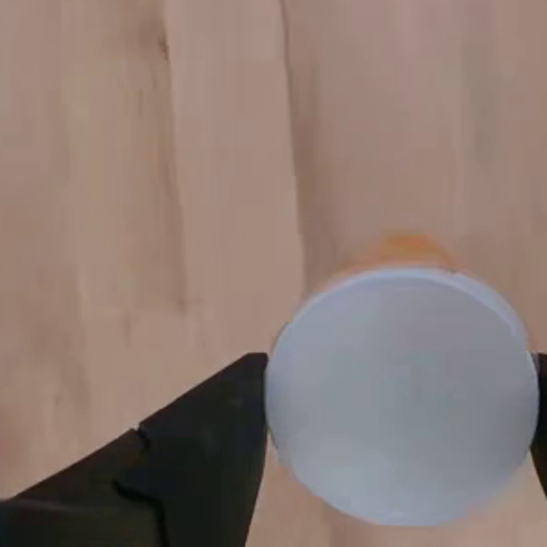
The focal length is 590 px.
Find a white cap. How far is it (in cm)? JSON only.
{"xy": [400, 371], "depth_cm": 9.8}
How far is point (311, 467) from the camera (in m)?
0.100
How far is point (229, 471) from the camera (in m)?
0.080
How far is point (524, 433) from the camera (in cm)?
9.7
